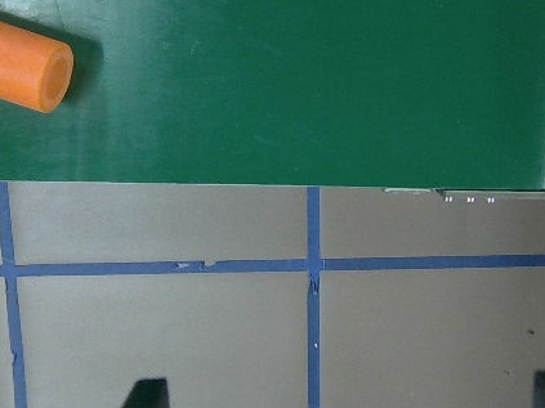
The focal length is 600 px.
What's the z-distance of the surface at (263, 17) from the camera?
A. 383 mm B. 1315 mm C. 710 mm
A

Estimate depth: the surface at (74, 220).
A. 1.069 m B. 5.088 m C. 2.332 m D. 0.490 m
D

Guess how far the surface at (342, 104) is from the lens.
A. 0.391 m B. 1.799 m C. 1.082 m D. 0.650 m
A

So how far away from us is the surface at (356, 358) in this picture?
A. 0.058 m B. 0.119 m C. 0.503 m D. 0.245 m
C

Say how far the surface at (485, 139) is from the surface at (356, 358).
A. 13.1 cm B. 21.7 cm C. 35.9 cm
B

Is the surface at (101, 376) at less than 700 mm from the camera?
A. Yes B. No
A

